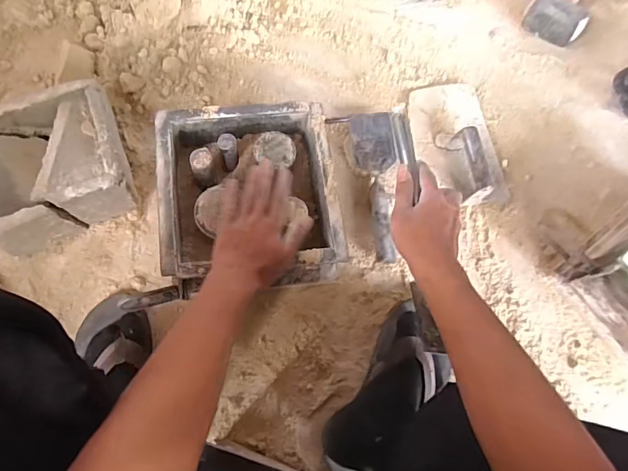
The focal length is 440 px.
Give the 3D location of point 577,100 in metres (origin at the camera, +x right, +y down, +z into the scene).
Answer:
(0.459, -0.242, 0.832)

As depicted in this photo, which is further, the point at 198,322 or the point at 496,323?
the point at 496,323

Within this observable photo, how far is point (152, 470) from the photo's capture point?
26.2cm

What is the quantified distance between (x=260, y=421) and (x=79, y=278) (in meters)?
0.339

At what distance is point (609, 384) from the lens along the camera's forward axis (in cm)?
72.0

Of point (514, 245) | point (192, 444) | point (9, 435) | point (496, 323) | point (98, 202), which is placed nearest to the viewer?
point (9, 435)

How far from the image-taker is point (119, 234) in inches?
25.56

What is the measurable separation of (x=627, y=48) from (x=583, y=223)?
0.381 m

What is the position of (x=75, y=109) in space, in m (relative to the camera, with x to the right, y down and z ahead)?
(-0.361, -0.191, 0.613)

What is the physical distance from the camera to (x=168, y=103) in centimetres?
71.3

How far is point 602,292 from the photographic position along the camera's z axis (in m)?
0.693

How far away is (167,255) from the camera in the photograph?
0.536m

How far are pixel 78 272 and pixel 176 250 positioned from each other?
0.208 metres

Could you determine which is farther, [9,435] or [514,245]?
[514,245]

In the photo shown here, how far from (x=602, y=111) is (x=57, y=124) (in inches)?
35.71

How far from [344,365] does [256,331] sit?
0.138m

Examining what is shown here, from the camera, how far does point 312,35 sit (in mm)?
799

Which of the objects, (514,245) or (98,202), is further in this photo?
(514,245)

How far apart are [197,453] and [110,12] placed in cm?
73.5

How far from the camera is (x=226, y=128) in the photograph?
62.4cm

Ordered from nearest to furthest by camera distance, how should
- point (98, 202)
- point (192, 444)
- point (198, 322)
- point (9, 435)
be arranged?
1. point (9, 435)
2. point (192, 444)
3. point (198, 322)
4. point (98, 202)

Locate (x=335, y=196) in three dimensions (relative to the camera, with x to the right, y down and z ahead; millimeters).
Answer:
(25, -54, 593)

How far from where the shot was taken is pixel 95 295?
621mm
